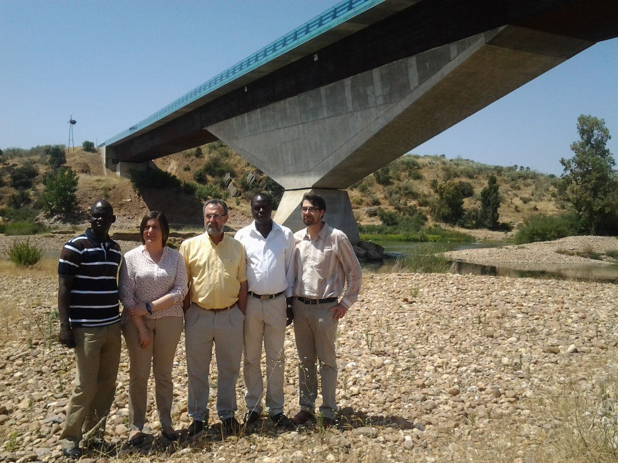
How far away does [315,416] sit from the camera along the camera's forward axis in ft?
14.1

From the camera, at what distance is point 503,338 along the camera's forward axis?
6574mm

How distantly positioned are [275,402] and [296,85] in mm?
18271

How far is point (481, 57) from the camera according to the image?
46.4 ft

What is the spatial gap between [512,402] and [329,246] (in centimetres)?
216

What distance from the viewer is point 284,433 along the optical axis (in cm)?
405

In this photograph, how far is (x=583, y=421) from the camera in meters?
3.60

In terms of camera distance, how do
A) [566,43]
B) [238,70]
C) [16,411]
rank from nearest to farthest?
[16,411] < [566,43] < [238,70]

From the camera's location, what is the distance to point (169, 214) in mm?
41938

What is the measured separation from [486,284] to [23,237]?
28.2 m

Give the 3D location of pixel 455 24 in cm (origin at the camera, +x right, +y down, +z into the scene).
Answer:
(417, -591, 1442)

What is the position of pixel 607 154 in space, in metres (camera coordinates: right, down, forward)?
(22.04, -5.68, 37.34)

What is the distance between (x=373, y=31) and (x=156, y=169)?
3345cm

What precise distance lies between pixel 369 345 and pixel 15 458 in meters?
3.96

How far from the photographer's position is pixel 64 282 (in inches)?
143

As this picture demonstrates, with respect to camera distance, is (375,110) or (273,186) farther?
(273,186)

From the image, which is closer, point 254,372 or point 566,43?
point 254,372

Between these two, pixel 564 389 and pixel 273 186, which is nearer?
pixel 564 389

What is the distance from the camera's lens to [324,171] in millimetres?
20438

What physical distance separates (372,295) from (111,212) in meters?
6.83

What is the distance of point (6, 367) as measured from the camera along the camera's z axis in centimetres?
579

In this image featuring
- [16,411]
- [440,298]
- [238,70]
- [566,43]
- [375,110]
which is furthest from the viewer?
[238,70]

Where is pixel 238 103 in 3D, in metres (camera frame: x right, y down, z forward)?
(-3.48, -6.32, 25.03)
